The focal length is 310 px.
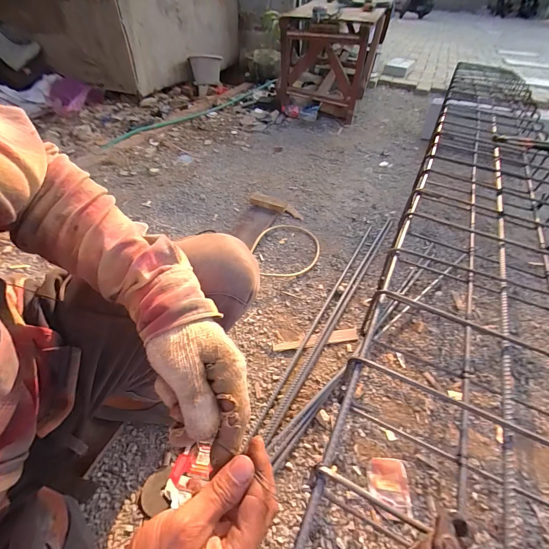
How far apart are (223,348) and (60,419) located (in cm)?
21.3

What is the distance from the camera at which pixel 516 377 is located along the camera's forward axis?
680 millimetres

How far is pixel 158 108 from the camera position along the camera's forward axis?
185.2cm

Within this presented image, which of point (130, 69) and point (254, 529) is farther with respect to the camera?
point (130, 69)

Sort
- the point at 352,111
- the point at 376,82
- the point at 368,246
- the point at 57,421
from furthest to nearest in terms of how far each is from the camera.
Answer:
the point at 376,82
the point at 352,111
the point at 368,246
the point at 57,421

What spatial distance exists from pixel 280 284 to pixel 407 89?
179.4 centimetres

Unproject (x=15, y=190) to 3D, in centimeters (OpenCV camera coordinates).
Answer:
(-19.9, -6.4, 23.5)

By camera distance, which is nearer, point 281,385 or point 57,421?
point 57,421

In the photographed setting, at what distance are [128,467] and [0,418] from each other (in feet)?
1.23

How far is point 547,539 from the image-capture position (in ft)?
1.61

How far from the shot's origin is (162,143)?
4.780 ft

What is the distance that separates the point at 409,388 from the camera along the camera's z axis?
67.3 centimetres

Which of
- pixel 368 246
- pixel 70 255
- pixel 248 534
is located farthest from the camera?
pixel 368 246

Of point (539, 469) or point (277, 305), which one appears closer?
point (539, 469)

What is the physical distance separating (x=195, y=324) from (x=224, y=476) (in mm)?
118

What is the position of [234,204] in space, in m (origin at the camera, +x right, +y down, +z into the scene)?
(-0.149, -0.259, 1.139)

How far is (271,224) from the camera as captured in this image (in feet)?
3.48

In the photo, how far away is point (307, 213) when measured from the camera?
1119mm

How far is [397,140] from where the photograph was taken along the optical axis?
1539 millimetres

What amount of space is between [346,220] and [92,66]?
5.810 feet

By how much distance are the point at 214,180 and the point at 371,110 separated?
1136mm

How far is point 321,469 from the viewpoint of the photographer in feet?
1.00

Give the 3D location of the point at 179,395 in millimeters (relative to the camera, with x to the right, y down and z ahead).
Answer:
(-78, 99, 249)
